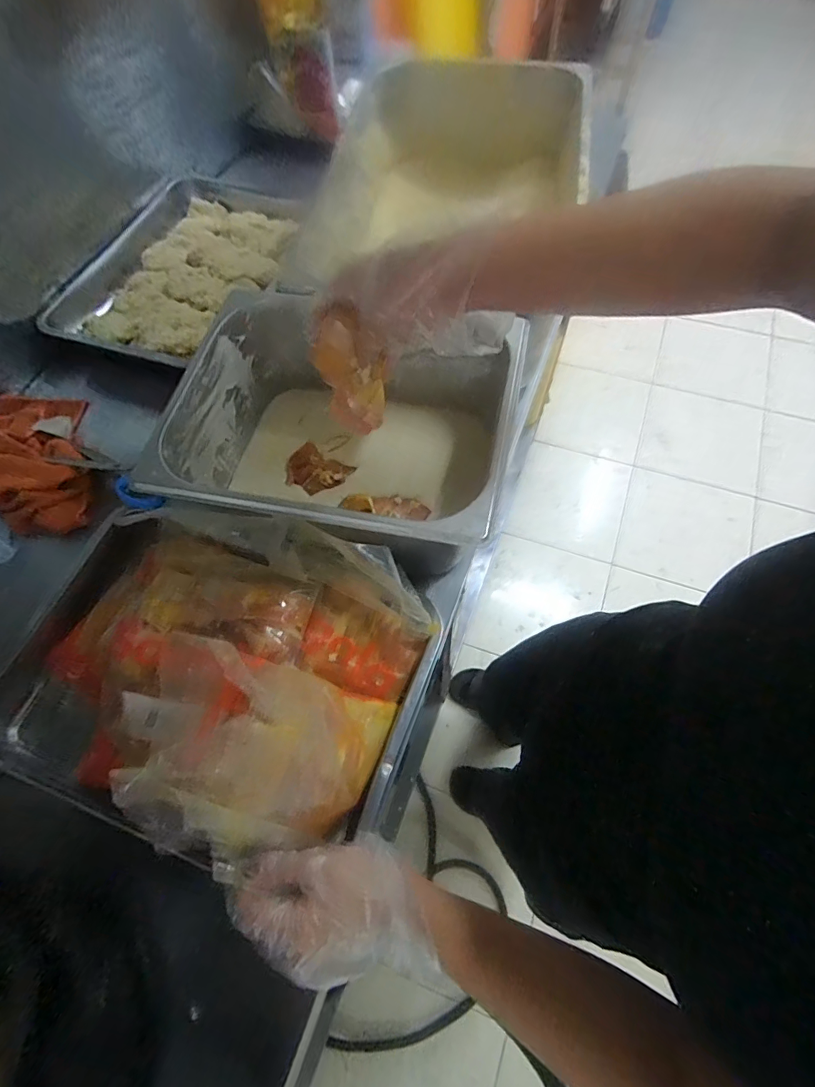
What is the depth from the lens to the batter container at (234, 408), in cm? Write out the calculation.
Opposite edges: (186, 367), (507, 465)
Real size across the view ~ 35.2 cm
Apparent size = sqrt((507 - 186)**2 + (465 - 367)**2) = 336 px
Focal length ~ 460 px
Distance from the camera = focal length * real size / apparent size = 460 * 35.2 / 336 = 48.2 cm
